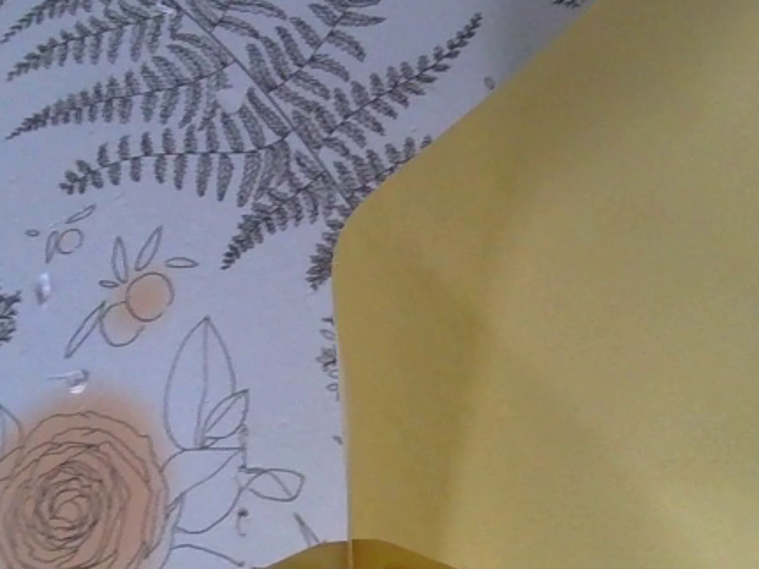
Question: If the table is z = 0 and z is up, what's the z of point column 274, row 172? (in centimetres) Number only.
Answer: 0.0

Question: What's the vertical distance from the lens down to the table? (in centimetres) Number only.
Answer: 12.3

